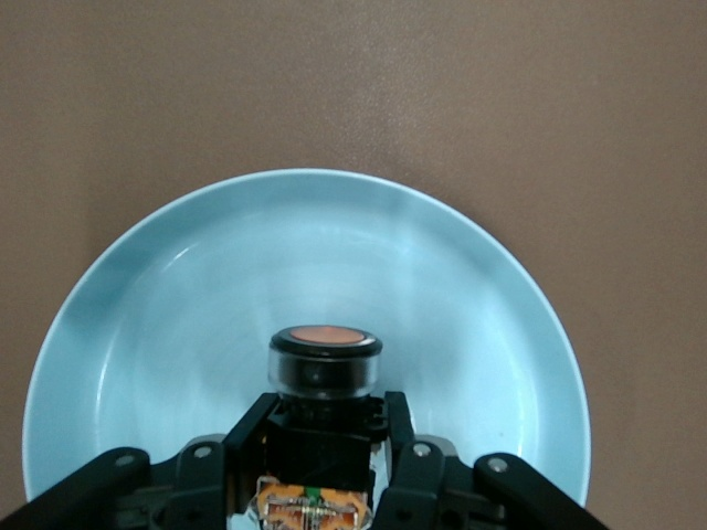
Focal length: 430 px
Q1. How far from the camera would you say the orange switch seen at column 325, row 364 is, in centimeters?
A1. 12.8 cm

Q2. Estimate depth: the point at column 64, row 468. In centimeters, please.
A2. 14.9 cm

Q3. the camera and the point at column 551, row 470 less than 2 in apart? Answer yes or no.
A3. No

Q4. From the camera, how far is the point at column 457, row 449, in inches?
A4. 6.2 in

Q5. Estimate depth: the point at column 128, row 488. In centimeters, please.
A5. 10.1 cm

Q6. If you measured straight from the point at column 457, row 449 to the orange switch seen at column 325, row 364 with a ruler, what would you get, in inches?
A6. 2.6 in

